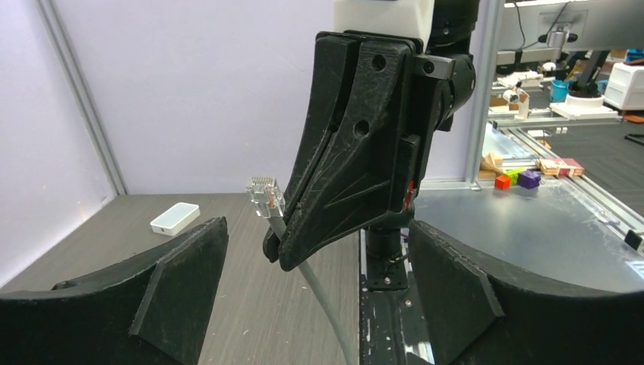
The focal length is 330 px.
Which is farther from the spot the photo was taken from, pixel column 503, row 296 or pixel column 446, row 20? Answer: pixel column 446, row 20
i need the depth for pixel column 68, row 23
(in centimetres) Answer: 79
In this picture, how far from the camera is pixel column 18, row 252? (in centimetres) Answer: 70
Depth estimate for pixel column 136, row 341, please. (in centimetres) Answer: 8
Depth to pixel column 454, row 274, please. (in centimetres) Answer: 10
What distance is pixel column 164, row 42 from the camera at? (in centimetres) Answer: 79
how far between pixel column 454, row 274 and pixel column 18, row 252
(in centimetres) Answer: 93
